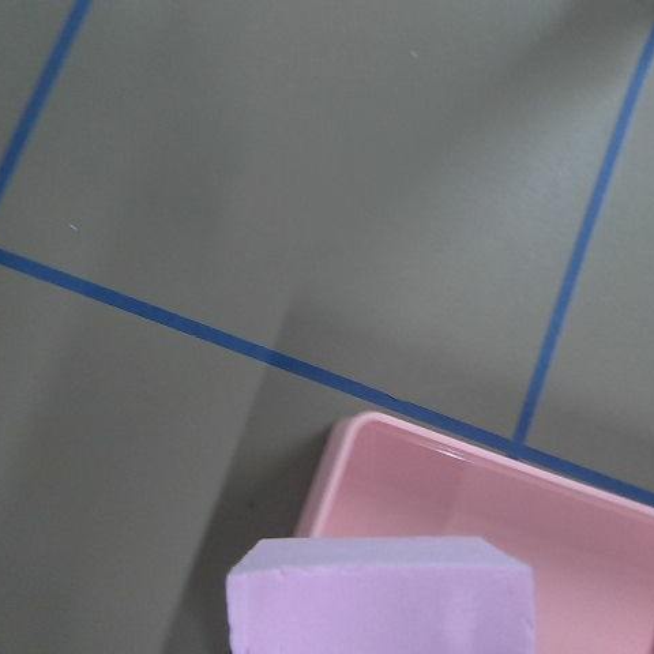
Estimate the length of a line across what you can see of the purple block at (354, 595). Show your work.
Real size ~ 6.1 cm
Edge pixels: (228, 595), (532, 595)
Size in the image = 532 - 228 = 304 px
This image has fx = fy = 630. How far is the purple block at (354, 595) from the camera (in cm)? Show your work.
Depth = focal length * real size / size in the image = 630 * 6.1 / 304 = 12.6 cm
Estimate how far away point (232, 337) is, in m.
0.439
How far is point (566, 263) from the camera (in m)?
0.475
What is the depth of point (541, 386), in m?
0.468
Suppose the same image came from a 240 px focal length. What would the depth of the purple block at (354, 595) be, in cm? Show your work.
Depth = focal length * real size / size in the image = 240 * 6.1 / 304 = 4.8 cm
